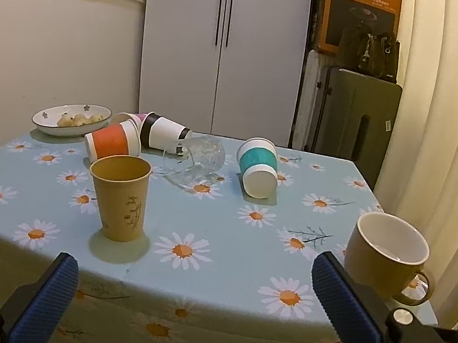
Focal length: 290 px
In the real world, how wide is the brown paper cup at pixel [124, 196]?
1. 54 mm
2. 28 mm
1
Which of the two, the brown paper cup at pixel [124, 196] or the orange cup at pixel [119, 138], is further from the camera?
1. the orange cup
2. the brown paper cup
1
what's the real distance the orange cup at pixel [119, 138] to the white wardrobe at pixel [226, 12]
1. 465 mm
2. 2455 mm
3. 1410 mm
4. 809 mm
3
